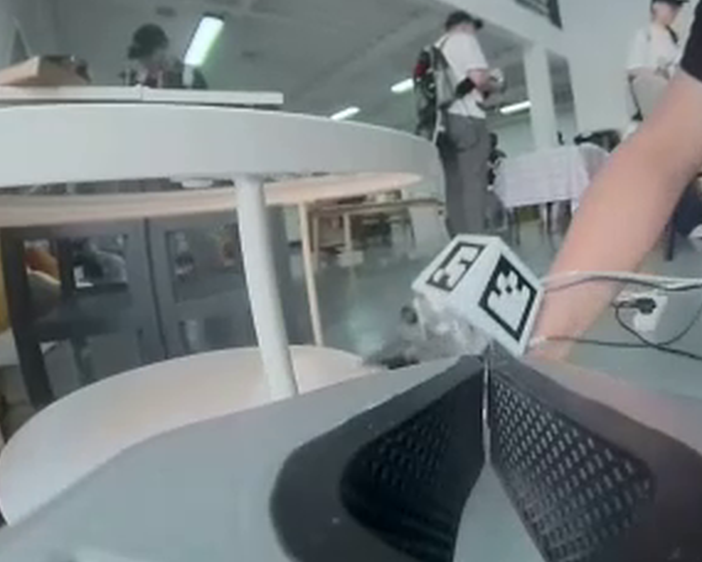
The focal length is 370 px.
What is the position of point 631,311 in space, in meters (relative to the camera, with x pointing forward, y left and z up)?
(0.864, -0.763, -0.133)

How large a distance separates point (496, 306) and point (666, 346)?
728mm

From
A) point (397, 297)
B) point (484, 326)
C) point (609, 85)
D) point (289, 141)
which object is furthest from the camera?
point (609, 85)

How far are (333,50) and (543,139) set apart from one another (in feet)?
9.593

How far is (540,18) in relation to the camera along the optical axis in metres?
3.404

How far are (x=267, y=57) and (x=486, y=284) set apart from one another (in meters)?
5.126

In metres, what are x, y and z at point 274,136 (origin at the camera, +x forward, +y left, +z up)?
(0.162, 0.036, 0.062)

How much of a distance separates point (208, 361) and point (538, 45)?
476.7 cm

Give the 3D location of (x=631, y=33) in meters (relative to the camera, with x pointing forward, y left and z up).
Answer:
(2.906, -3.304, 2.928)

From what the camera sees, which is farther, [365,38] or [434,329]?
[365,38]

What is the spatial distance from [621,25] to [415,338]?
17.012ft

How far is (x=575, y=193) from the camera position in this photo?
80.83 inches

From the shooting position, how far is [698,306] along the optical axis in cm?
76.3

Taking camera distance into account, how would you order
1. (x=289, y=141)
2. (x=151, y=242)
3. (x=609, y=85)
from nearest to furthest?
(x=289, y=141)
(x=151, y=242)
(x=609, y=85)

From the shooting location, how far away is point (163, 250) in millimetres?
1049

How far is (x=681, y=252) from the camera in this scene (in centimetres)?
130.6

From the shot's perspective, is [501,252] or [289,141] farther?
[501,252]

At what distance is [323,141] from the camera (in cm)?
17.8

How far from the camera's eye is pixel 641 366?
2.094 feet

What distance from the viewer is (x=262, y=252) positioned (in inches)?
6.74

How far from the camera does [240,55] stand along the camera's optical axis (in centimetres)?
425.8

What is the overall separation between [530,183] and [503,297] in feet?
7.964
